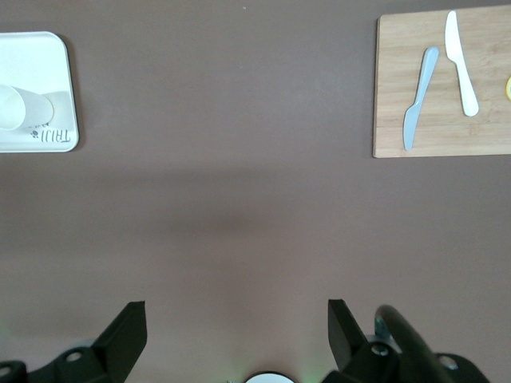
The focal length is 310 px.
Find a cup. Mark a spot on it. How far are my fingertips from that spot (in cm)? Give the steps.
Where the fingertips would meet: pixel (237, 305), depth ≈ 16.4 cm
Cup: pixel (24, 108), depth ≈ 57.0 cm
Forward = object depth − fingertip depth = 57.0 − 16.4 = 40.6 cm
Right of the fingertips ≈ -42.4 cm
Down from the fingertips ≈ -21.8 cm
Straight-line distance = √(forward² + right² + down²) = √(40.6² + (-42.4)² + (-21.8)²) = 62.6 cm
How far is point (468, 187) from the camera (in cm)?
56.4
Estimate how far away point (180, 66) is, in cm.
56.2
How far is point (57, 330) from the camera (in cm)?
71.9
